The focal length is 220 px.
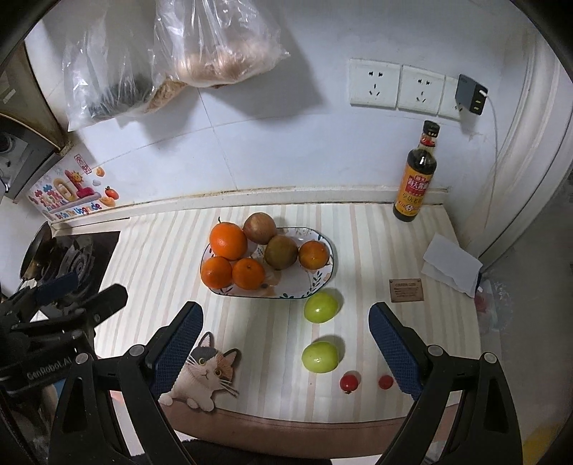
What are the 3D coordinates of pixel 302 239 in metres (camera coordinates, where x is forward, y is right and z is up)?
(0.484, 0.039, 0.009)

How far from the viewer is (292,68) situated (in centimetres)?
28.5

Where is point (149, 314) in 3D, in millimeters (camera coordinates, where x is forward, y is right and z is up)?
(447, -326, -174)

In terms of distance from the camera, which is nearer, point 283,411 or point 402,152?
point 283,411

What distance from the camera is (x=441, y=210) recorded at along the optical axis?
19.26 inches

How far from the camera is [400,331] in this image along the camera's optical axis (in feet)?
0.258

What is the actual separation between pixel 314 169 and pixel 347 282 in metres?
0.259

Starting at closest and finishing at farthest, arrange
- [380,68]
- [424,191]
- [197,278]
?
1. [380,68]
2. [424,191]
3. [197,278]

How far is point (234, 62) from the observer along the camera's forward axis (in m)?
0.201

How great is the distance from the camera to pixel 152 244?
56.4cm

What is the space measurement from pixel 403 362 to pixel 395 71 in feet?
1.343

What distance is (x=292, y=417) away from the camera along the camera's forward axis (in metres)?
0.304

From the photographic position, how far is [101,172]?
48.7 centimetres

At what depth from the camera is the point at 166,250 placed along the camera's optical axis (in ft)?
1.786

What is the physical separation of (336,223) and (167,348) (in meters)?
0.480

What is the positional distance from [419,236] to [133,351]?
55.2 cm

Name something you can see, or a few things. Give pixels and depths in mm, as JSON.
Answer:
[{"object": "striped countertop", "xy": [150, 258], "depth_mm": 540}]
